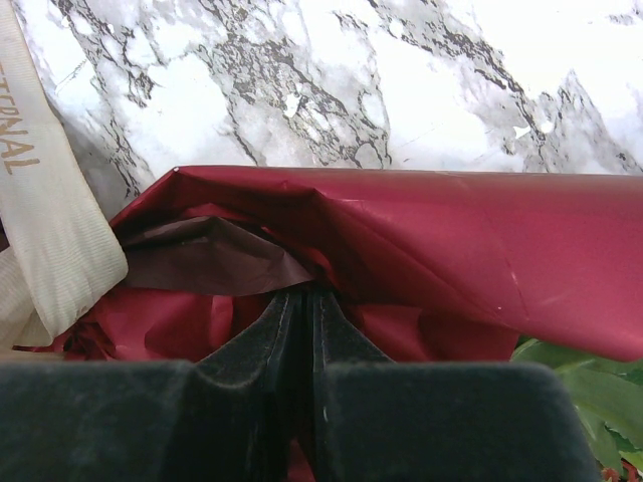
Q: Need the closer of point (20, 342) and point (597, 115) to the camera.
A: point (20, 342)
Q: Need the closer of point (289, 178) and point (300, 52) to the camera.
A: point (289, 178)
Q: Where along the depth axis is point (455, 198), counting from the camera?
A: 112mm
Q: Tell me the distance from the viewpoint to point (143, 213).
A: 131mm
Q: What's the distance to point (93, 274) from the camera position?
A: 115mm
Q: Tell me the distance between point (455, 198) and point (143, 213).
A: 100mm
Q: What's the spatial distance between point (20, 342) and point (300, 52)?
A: 136mm
